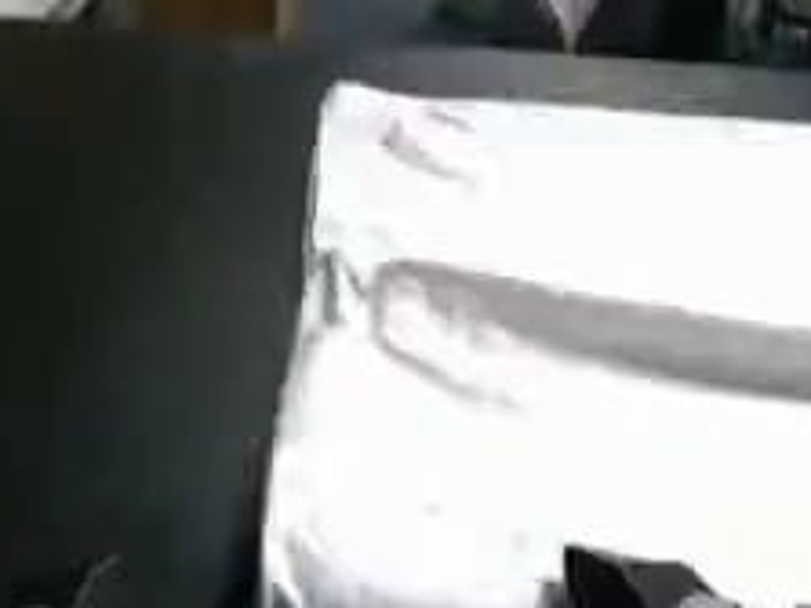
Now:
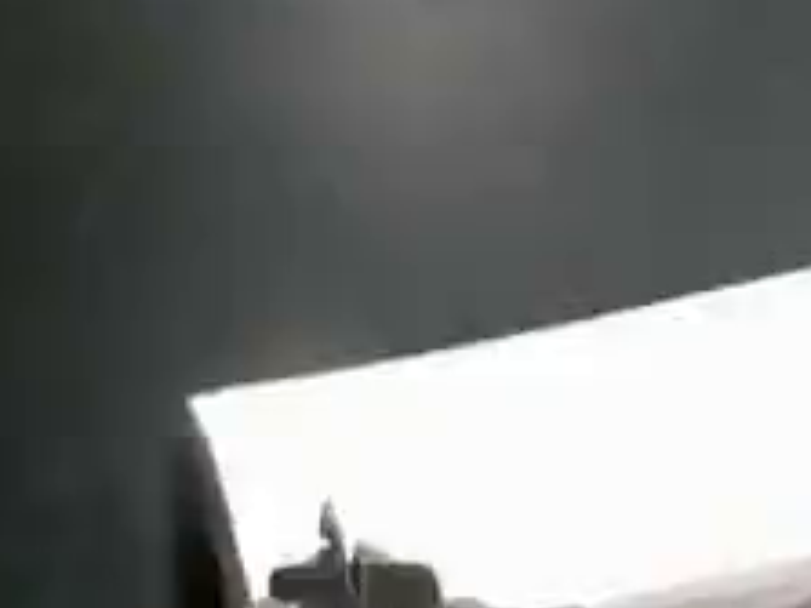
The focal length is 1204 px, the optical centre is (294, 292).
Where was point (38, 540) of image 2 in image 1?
[54, 551]
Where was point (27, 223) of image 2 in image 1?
[130, 280]
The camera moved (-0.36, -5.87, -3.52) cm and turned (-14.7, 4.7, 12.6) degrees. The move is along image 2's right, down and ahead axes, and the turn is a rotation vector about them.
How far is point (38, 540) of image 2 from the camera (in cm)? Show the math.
Same point in image 1: (54, 551)
Lens distortion: small
Without the rotation = (54, 551) rotated by (14.7, -4.7, -12.6) degrees = (-14, 299)
Shift in y = 299 - 540 = -241 px
Pixels from centre = 299 - 292 = 7 px
Depth = (focal length × move down - pixels from centre × move ahead) / shift = (1204 × (-5.87) - 7 × (-3.52)) / (-241) = (-7067.48 - (-24.64)) / (-241) = -7042.84 / (-241) = 29.2 cm
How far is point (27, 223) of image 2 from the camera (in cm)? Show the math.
Same point in image 1: (130, 280)
Lens distortion: small
Without the rotation = (130, 280) rotated by (14.7, -4.7, -12.6) degrees = (-12, 13)
Shift in y = 13 - 223 = -210 px
Pixels from centre = 13 - 292 = -279 px
Depth = (focal length × move down - pixels from centre × move ahead) / shift = (1204 × (-5.87) - (-279) × (-3.52)) / (-210) = (-7067.48 - 982.08) / (-210) = -8049.56 / (-210) = 38.3 cm
